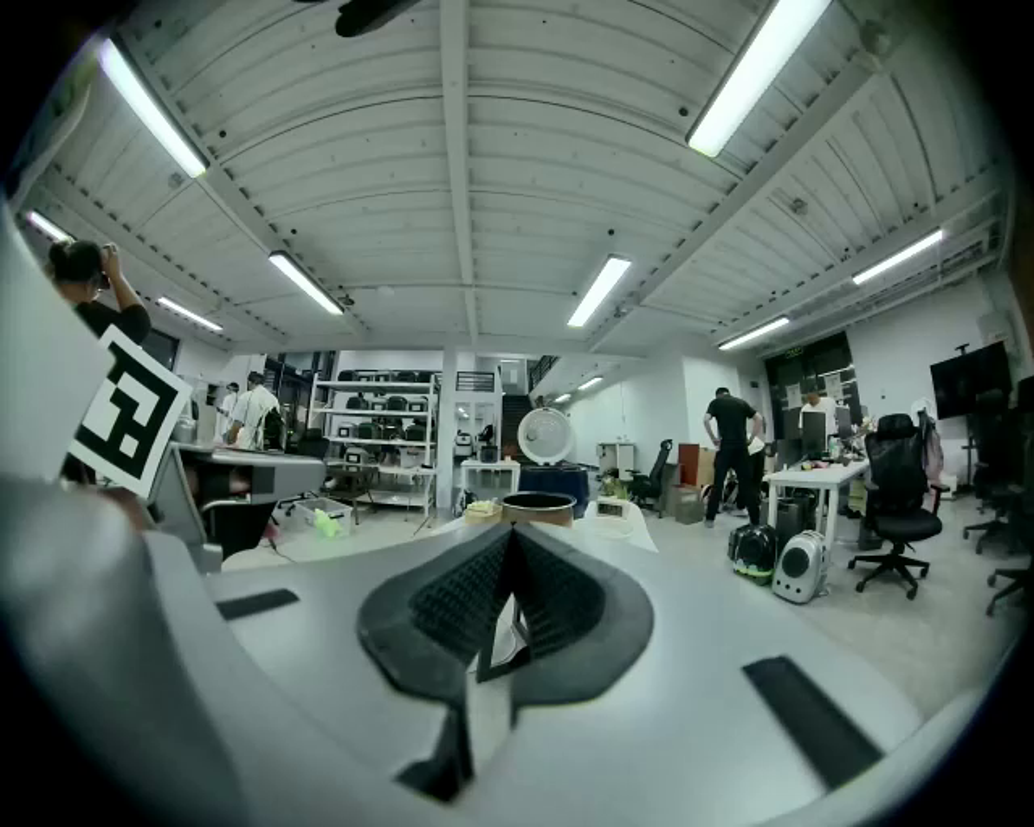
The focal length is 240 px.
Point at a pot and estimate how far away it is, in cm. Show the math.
Location: (519, 509)
Opposite edges: (502, 506), (572, 510)
Size in pixels = sqrt((572 - 502)^2 + (510 - 506)^2) = 70 px
Physical size: about 19.1 cm
Distance from the camera = focal length * physical size / size in pixels = 240 * 19.1 / 70 = 65.5 cm
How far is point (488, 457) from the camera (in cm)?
344.9
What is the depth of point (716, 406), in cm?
242.4
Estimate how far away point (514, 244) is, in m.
2.093
